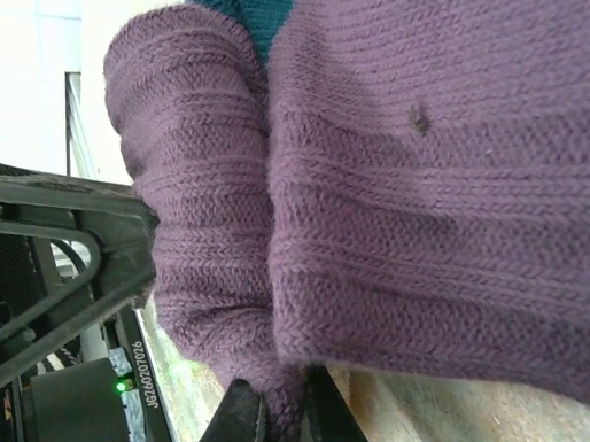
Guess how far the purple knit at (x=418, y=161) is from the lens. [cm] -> It's roughly 7.8 cm from the lens.
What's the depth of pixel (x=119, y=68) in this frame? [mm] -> Maybe 96 mm.
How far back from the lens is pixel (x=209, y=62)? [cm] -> Close to 9.3 cm.
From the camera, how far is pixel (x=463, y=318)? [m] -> Depth: 0.073 m.
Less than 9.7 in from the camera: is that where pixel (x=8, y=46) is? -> no
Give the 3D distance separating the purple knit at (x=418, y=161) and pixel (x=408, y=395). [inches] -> ~1.8 in
